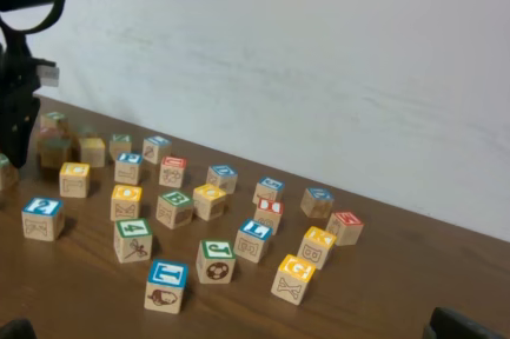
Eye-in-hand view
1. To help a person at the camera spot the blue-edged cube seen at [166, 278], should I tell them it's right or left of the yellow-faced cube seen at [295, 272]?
left
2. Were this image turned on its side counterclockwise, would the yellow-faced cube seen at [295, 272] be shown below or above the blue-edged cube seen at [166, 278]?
above
